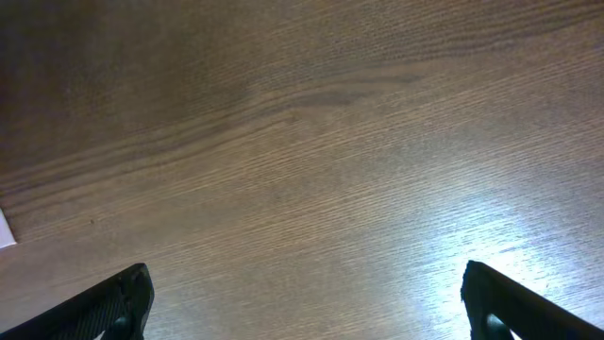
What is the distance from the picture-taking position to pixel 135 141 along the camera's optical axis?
24.9 centimetres

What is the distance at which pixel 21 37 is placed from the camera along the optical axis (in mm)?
246

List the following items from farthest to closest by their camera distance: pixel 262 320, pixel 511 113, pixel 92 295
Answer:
pixel 262 320, pixel 511 113, pixel 92 295

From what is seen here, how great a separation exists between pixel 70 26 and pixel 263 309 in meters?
0.279

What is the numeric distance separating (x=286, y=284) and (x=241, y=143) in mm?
123

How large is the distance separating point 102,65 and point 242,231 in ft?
0.575

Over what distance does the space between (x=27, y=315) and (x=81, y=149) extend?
0.160 m

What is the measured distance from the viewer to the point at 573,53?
22.5cm

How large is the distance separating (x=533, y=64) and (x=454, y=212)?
125mm

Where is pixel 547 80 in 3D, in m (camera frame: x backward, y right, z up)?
(-0.228, 0.187, 0.066)

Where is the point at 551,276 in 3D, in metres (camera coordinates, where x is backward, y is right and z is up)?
(-0.242, 0.202, -0.086)

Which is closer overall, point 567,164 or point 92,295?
point 92,295

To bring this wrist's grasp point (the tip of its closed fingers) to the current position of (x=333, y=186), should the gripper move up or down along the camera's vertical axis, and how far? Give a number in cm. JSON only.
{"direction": "up", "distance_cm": 2.1}

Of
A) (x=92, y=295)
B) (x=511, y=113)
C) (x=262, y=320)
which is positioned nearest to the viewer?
(x=92, y=295)

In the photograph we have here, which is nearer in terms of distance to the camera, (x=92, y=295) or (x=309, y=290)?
(x=92, y=295)

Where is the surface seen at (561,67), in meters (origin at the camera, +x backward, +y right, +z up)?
(-0.226, 0.195, 0.076)

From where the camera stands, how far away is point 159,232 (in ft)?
0.840

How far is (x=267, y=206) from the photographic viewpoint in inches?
9.80

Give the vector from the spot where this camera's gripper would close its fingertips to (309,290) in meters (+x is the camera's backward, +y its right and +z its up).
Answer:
(-0.160, 0.008, -0.066)

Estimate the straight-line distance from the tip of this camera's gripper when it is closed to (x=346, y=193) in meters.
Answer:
0.155

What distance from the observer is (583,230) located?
0.779ft

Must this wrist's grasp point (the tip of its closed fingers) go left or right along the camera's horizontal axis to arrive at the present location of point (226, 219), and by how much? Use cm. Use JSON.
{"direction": "left", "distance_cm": 5.9}

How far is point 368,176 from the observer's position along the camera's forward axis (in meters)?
0.242

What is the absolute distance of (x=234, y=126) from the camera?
24.4cm

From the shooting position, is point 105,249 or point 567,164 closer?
point 567,164

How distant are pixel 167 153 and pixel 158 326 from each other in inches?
5.97

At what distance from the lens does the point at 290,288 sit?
0.255m
